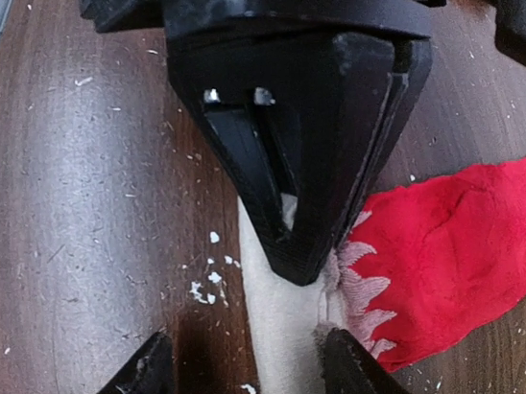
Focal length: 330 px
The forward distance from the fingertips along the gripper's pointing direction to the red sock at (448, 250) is 3 centimeters.
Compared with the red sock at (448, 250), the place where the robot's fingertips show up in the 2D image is lower.
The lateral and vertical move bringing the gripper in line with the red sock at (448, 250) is 8 centimeters right and 1 centimeter up.
